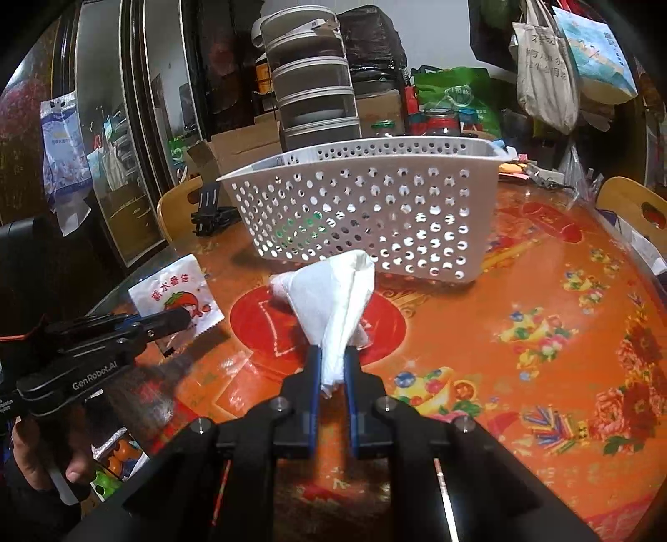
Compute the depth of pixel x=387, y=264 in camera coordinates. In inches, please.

9.6

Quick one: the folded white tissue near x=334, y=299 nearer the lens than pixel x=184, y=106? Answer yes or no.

yes

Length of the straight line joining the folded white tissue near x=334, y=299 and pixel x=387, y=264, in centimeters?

12.8

